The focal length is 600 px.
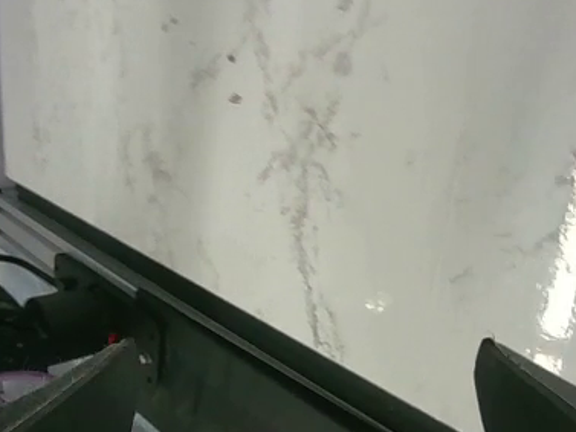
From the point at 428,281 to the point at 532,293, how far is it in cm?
5.5

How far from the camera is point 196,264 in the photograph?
44.8 centimetres

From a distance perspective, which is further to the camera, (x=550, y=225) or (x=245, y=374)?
(x=245, y=374)

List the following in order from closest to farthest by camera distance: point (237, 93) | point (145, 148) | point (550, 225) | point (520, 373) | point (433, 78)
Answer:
point (520, 373) → point (550, 225) → point (433, 78) → point (237, 93) → point (145, 148)

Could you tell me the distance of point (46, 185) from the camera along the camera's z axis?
63.7 cm

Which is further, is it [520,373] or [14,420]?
[520,373]

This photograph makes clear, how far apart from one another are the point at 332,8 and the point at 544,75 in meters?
0.126

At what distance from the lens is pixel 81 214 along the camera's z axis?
581 mm

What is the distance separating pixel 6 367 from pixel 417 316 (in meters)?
0.331

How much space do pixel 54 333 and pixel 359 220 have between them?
0.298 meters

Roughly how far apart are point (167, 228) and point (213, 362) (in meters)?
0.111

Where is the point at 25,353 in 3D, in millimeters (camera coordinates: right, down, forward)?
(-207, 109, 468)

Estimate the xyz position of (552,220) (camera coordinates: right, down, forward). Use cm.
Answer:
(11.2, 0.2, 24.8)

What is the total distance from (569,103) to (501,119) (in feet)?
0.097

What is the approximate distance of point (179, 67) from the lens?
1.430ft

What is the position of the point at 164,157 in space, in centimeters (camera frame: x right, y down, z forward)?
(-9.3, -4.3, 46.5)

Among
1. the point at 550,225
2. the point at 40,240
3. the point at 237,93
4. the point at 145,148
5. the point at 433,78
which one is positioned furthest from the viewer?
the point at 40,240

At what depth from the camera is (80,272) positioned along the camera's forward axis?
579 mm

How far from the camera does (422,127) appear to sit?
0.292 metres

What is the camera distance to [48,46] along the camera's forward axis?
591 millimetres

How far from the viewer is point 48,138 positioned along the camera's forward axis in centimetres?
61.8

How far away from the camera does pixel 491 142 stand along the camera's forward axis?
0.266m

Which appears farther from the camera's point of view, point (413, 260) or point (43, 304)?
point (43, 304)
